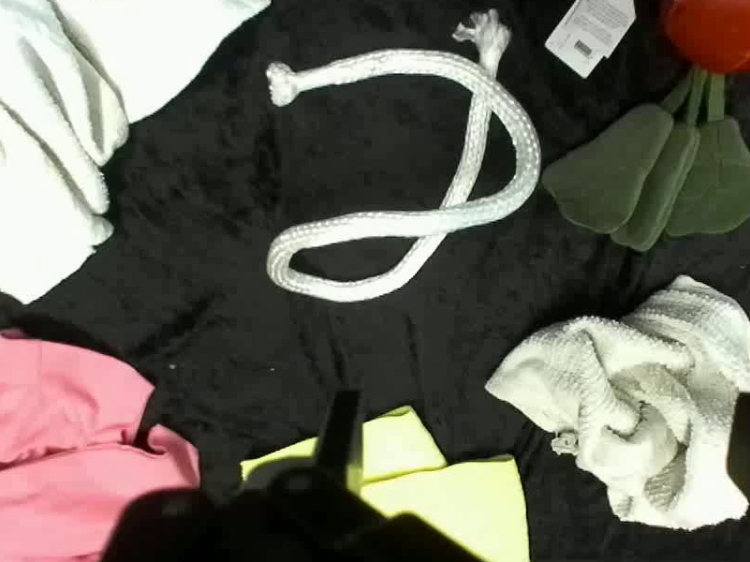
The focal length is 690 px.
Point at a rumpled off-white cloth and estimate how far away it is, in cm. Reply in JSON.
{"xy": [642, 401], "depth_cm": 46.1}
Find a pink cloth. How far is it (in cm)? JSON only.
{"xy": [41, 485], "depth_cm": 52.7}
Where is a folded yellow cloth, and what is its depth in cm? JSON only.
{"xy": [473, 513], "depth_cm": 56.6}
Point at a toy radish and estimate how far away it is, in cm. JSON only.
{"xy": [712, 166], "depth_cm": 41.9}
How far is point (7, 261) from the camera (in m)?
0.460
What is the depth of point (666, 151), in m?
0.402
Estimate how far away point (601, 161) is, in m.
0.410
